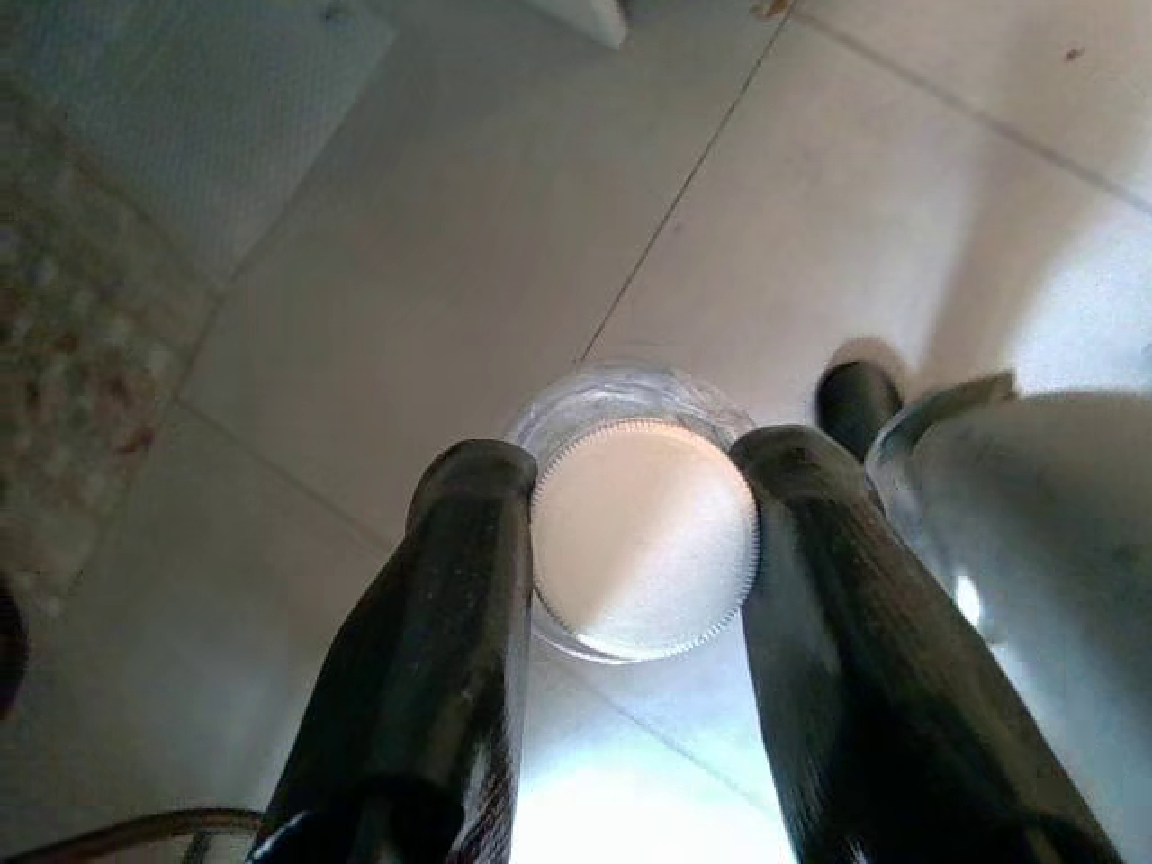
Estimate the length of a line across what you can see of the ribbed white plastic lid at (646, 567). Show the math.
True size ≈ 3.0 cm
Opposite edges: (646, 420), (646, 657)
Size in the image = 657 - 420 = 237 px
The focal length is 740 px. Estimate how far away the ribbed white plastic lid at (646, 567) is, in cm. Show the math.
Depth = focal length * true size / size in the image = 740 * 3.0 / 237 = 9.4 cm
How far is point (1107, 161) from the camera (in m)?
0.546
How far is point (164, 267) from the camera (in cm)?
74.1
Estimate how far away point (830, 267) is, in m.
0.592
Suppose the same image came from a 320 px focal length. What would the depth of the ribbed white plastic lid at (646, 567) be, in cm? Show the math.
Depth = focal length * true size / size in the image = 320 * 3.0 / 237 = 4.1 cm
